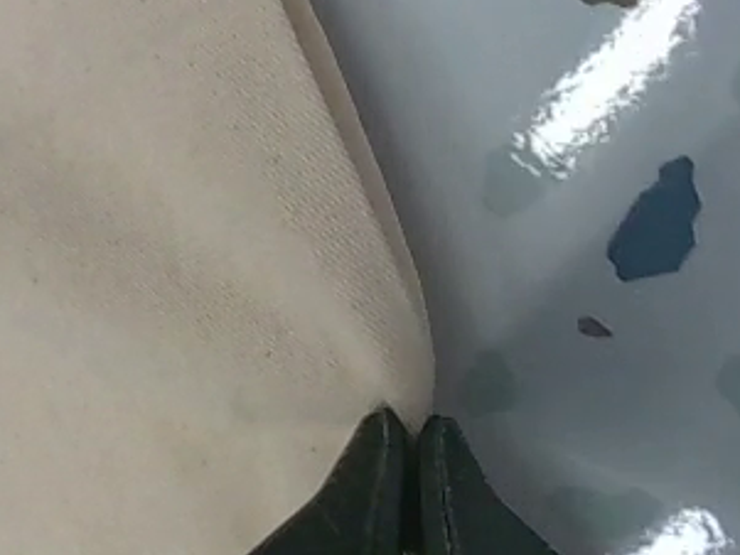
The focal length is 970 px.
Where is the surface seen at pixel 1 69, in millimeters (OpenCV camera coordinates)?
(-60, -34, 162)

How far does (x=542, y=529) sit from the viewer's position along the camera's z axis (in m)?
0.16

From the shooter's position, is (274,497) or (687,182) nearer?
(687,182)

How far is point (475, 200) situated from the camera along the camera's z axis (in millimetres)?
148

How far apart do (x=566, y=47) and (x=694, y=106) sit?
20 millimetres

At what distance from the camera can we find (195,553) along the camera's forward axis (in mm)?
176

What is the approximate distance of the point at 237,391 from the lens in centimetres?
16.3

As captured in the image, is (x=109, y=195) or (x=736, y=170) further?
(x=109, y=195)

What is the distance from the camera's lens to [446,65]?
0.14 m

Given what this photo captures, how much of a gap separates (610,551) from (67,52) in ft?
0.39

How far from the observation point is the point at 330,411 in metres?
0.16

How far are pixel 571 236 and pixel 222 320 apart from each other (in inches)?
2.27

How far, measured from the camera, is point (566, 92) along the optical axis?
5.47 inches

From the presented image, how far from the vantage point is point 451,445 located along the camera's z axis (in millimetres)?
128

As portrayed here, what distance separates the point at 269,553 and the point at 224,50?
0.08 m

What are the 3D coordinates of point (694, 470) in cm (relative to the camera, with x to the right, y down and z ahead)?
(5.0, 3.0, 14.5)

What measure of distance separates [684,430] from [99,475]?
104 mm

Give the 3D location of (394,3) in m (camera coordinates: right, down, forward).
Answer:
(0.004, -0.040, 0.145)

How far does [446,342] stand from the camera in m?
0.16
